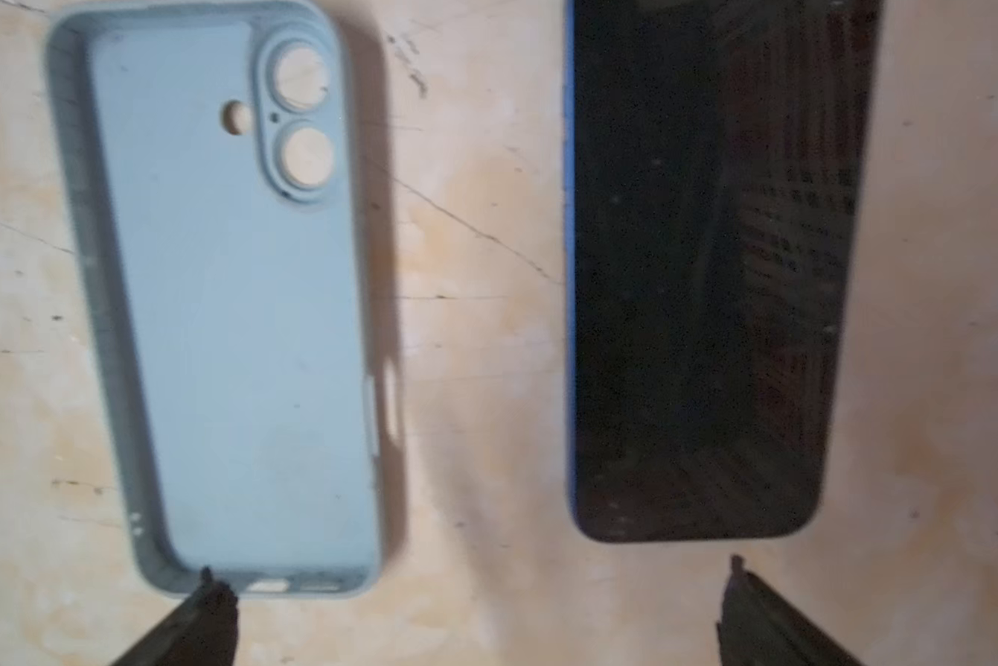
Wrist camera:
do i go right to grab the phone at (722, 11)? Write 1 for yes and 0 for no.
1
What vertical offset, in the gripper frame, lies between the phone at (722, 11) and the gripper's approach axis?
98 mm up
How much should the hand move up or down, in its own frame, to line up with the pale grey-blue silicone case at (221, 268)?
41 mm up
Which way is the pale grey-blue silicone case at (221, 268) from the fingertips, left or right, and how far?
68 mm left
How far in front of the end effector tip, along its axis, is the phone at (722, 11)?
71 mm
How much more forward travel do the fingers need to be level with the pale grey-blue silicone case at (221, 268)?
69 mm
